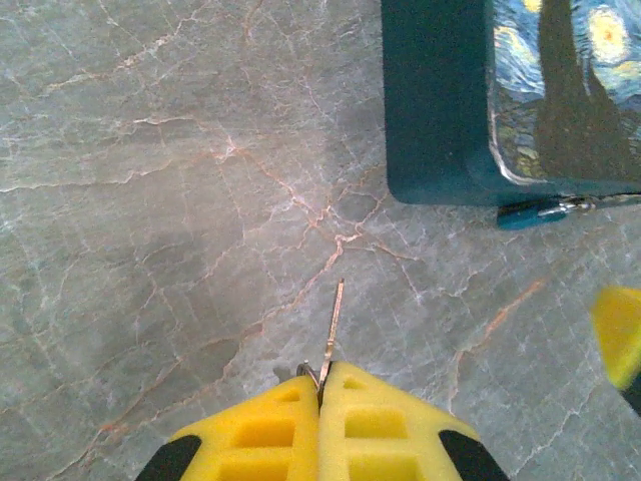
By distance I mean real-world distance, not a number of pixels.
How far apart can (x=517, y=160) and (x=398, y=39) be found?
94mm

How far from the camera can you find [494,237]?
0.23 meters

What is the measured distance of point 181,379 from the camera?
165 mm

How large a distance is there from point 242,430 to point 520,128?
0.426 ft

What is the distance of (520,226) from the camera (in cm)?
22.5

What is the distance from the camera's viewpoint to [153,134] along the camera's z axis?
0.17 meters

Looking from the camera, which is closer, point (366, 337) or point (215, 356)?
point (215, 356)

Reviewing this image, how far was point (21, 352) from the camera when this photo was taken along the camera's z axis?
0.15 m

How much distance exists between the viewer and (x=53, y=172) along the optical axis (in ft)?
0.50

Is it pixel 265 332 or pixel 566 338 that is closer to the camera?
pixel 265 332

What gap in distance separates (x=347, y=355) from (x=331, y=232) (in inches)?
2.35

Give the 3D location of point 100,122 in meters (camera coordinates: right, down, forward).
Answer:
(-0.087, -0.048, 0.158)

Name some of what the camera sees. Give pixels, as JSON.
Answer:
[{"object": "key", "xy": [336, 319]}]

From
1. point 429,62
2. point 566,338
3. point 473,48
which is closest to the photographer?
point 473,48

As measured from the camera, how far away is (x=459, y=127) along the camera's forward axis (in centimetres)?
14.8

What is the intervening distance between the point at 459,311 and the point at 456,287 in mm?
13

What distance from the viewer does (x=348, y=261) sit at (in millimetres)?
194

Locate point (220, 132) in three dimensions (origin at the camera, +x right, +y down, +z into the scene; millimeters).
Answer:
(-42, -48, 175)
